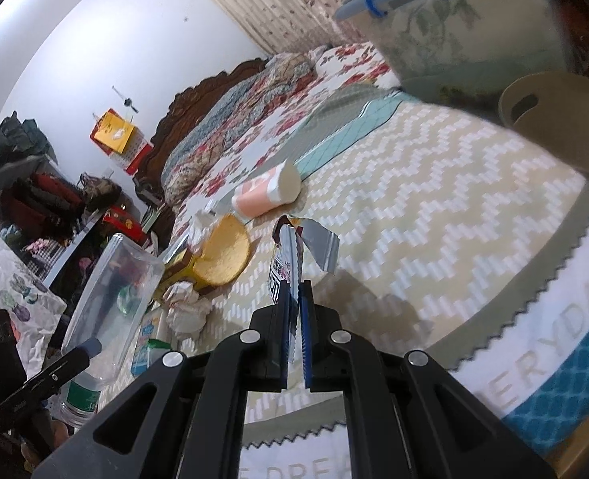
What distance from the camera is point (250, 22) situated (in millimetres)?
1560

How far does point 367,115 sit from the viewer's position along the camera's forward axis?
35.0cm

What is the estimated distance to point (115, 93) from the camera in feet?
5.187

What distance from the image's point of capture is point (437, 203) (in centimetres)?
17.0

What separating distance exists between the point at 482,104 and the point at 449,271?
0.395 metres

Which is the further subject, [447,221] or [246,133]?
[246,133]

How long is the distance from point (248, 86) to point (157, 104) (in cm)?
90.8

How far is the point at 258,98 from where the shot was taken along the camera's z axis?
4.529 feet

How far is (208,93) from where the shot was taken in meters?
1.921

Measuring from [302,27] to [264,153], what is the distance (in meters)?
1.225

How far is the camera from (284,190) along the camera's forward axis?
11.33 inches

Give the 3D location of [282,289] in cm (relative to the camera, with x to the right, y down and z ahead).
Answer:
(-0.5, 2.2, 10.9)

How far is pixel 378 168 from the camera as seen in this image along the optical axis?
24.5 cm

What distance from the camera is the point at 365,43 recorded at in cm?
102.4

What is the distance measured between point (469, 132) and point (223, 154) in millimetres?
1398

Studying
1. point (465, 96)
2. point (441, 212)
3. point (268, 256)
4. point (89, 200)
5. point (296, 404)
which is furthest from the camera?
point (89, 200)

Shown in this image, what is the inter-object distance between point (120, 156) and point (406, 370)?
2.621 m

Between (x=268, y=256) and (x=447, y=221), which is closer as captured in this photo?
(x=447, y=221)

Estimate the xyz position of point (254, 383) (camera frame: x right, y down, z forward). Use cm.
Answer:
(-1.2, 4.5, 6.6)

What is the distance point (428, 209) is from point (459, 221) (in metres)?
0.030

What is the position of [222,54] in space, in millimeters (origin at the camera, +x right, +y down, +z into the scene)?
(-705, -1781, 1822)

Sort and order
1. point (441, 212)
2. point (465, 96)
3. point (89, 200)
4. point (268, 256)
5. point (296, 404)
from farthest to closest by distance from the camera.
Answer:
point (89, 200) > point (465, 96) > point (268, 256) > point (441, 212) > point (296, 404)

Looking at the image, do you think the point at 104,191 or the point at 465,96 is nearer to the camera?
the point at 465,96
